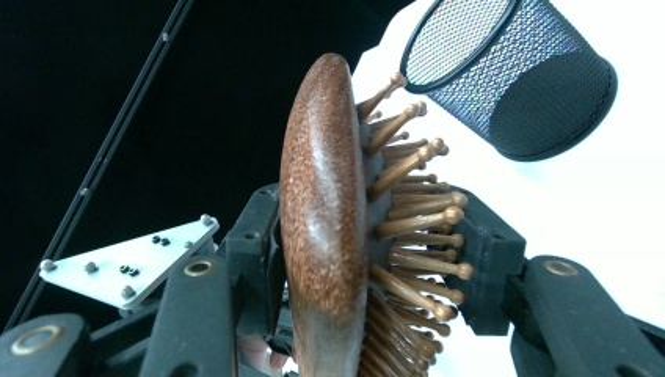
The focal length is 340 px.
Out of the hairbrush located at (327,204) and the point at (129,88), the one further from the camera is the point at (129,88).
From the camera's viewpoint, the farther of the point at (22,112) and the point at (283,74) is the point at (283,74).
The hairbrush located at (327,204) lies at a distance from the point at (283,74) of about 140 centimetres.
